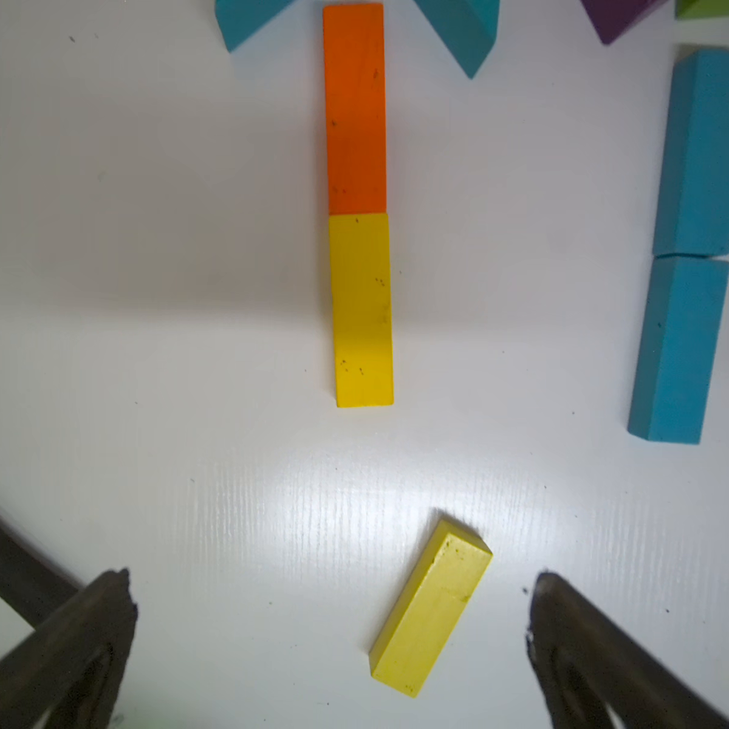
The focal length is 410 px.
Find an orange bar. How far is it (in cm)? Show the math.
Location: (354, 34)
Opposite edges: (325, 109), (385, 108)
Size in the image = √((385 - 325)² + (109 - 108)²) = 60 px
Physical size ≈ 2.8 cm
Distance from the camera = focal length × physical size / size in the image = 410 × 2.8 / 60 = 19.1 cm
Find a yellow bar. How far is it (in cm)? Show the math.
Location: (455, 557)
Opposite edges: (388, 685), (469, 532)
Size in the image = √((469 - 388)² + (685 - 532)²) = 173 px
Physical size ≈ 9.2 cm
Distance from the camera = focal length × physical size / size in the image = 410 × 9.2 / 173 = 21.8 cm
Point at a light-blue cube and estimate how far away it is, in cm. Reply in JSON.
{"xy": [686, 284], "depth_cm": 20.6}
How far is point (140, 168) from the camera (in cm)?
20.9
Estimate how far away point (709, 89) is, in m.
0.197
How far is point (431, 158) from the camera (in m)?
0.211
